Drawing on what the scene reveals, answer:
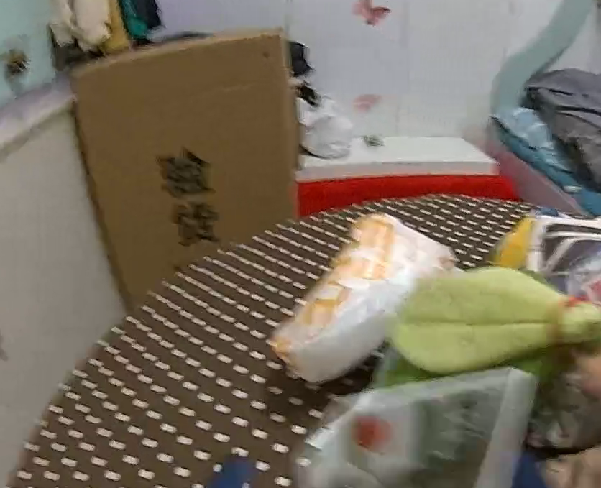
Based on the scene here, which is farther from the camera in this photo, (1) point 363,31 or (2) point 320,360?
(1) point 363,31

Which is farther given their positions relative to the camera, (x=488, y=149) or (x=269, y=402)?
(x=488, y=149)

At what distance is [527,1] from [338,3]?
27.86 inches

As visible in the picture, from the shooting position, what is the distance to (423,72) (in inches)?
59.98

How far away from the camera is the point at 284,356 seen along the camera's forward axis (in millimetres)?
169

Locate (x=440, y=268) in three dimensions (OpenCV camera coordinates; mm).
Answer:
(73, 12, 224)

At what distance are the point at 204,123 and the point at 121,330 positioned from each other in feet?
2.289

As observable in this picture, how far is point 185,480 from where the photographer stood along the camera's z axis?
6.29 inches

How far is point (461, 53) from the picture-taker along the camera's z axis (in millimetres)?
1480

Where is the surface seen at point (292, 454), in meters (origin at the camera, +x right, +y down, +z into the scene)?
(-0.005, 0.086, 0.168)

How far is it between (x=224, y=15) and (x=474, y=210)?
1.363m

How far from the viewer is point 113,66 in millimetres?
788

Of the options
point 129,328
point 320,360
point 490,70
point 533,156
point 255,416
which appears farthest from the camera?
point 490,70

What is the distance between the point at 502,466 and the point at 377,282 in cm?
11.5

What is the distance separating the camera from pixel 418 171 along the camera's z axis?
1.388 metres

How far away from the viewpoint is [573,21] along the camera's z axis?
136.3 centimetres

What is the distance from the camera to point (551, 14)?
4.494 ft

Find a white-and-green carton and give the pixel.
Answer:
[432, 447]
